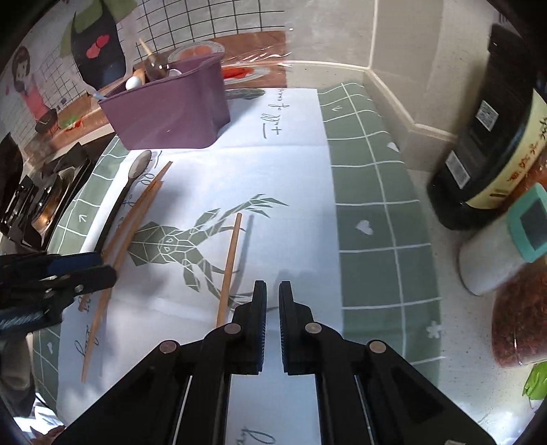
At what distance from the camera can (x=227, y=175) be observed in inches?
8.40

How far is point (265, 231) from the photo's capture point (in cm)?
17.8

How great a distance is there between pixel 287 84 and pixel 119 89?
0.948 ft

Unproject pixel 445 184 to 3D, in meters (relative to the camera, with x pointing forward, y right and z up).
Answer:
(0.153, 0.173, 0.048)

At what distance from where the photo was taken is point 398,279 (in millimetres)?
139

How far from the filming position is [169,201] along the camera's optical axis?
204 mm

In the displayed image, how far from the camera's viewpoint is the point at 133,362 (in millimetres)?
123

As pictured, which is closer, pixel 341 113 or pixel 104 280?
pixel 104 280

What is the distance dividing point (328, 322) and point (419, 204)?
0.138 meters

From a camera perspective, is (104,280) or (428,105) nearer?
(104,280)

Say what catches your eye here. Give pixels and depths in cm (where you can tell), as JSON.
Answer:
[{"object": "dark bottle", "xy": [485, 137]}, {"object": "purple bin", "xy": [171, 106], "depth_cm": 18.7}, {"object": "black-handled spoon", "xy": [137, 171], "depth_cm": 22.8}, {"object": "stove", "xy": [41, 202]}, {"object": "green checked mat", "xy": [376, 205], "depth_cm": 17.5}, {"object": "teal lid", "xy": [517, 221]}]

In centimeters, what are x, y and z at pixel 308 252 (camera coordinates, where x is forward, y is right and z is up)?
(16.5, 2.9, -1.5)

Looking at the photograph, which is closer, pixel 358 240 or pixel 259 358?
pixel 259 358

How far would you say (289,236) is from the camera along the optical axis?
0.568ft

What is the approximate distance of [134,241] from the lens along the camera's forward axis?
183mm

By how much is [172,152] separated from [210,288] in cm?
19.4

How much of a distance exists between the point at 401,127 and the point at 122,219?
33.7cm

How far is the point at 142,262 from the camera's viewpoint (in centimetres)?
17.1
